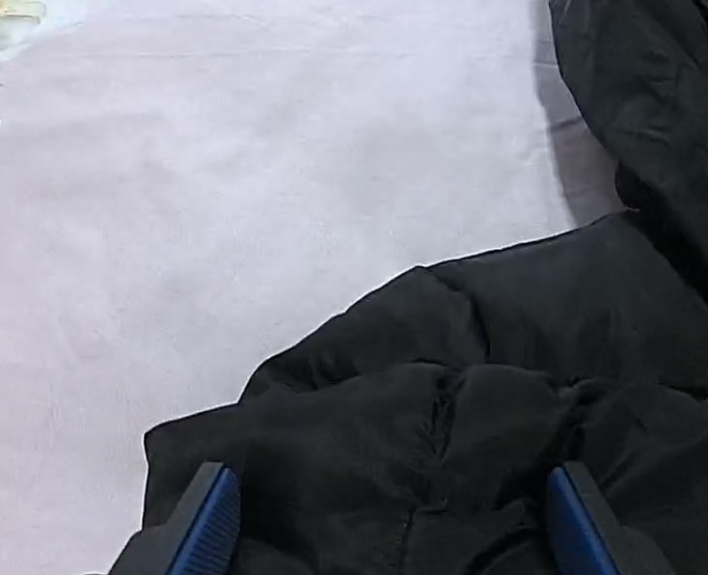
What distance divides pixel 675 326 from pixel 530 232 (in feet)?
0.221

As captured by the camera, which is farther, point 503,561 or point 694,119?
point 694,119

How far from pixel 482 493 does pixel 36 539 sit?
108 millimetres

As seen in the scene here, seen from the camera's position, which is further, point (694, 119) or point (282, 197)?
point (282, 197)

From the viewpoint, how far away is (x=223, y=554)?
0.326 ft

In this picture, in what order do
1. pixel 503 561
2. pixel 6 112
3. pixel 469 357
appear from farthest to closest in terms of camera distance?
pixel 6 112
pixel 469 357
pixel 503 561

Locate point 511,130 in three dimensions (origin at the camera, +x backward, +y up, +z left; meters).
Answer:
(-0.224, 0.063, -0.062)

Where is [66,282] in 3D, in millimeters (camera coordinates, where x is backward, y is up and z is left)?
(-172, 3, 91)

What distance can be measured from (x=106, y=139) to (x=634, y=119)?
0.632 ft

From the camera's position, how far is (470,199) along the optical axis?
0.199 m

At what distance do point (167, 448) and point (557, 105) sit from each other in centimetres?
20.6

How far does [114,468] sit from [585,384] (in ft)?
0.379

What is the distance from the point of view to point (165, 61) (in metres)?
0.253

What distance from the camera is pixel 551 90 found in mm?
244

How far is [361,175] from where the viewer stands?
0.205 meters

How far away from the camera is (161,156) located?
209mm

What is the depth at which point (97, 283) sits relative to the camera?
0.172 m

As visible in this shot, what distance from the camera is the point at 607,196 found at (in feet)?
0.670

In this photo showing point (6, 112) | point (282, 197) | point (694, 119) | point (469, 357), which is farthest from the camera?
point (6, 112)

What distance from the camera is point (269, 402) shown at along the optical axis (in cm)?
12.4

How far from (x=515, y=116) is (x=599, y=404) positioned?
0.491 ft

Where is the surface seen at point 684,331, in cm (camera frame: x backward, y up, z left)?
(-13.4, -1.0, -8.4)

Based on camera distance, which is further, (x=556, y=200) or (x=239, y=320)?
(x=556, y=200)
